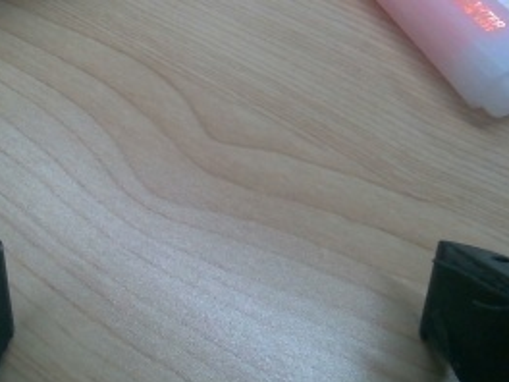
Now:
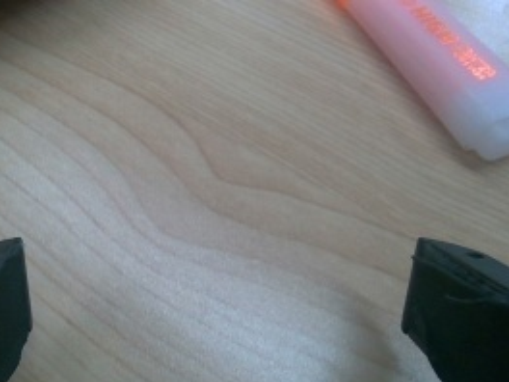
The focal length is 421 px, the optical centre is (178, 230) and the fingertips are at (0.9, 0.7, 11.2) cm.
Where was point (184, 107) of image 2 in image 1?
[174, 66]
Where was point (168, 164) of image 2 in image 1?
[159, 125]
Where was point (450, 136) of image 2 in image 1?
[456, 93]
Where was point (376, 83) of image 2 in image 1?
[377, 42]
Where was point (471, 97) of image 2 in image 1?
[479, 51]
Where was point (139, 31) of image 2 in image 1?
out of view
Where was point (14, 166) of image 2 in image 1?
out of view
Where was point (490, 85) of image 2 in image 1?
[500, 37]
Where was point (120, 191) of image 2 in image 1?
[107, 153]
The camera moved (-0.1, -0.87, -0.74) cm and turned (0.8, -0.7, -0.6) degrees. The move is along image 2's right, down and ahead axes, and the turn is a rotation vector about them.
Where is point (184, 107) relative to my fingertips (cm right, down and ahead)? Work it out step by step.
Match in image 1: (174, 66)
Lens distortion: small
With the camera's turn undone = (174, 66) rotated by (-0.8, 0.7, 0.6) degrees = (181, 73)
Shift in y = 73 - 107 = -34 px
Pixels from centre = 73 - 230 = -157 px
Depth = (focal length · move down - pixels from centre · move ahead) / shift = (421 · (-0.87) - (-157) · (-0.74)) / (-34) = (-366.27 - 116.18) / (-34) = -482.45 / (-34) = 14.2 cm
Right of the camera = (x - centre x) · depth / focal length = (184 - 178) · 14.2 / 421 = 0.2 cm
Down from the camera = (y - centre y) · depth / focal length = (107 - 230) · 14.2 / 421 = -4.1 cm
From the fingertips = (right, down, depth) - fingertips = (0.2, -4.1, 14.2) - (0.9, 0.7, 11.2) = (-0.7, -4.8, 3.0) cm
Between the fingers? no
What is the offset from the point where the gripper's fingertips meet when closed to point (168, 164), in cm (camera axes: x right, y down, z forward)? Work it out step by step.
Match in image 1: (159, 125)
Lens distortion: small
With the camera's turn undone = (159, 125) rotated by (-0.8, 0.7, 0.6) degrees = (165, 131)
Shift in y = 131 - 164 = -33 px
Pixels from centre = 131 - 230 = -99 px
Depth = (focal length · move down - pixels from centre · move ahead) / shift = (421 · (-0.87) - (-99) · (-0.74)) / (-33) = (-366.27 - 73.26) / (-33) = -439.53 / (-33) = 13.3 cm
Right of the camera = (x - centre x) · depth / focal length = (168 - 178) · 13.3 / 421 = -0.3 cm
Down from the camera = (y - centre y) · depth / focal length = (164 - 230) · 13.3 / 421 = -2.1 cm
From the fingertips = (right, down, depth) - fingertips = (-0.3, -2.1, 13.3) - (0.9, 0.7, 11.2) = (-1.2, -2.8, 2.1) cm
Between the fingers? no
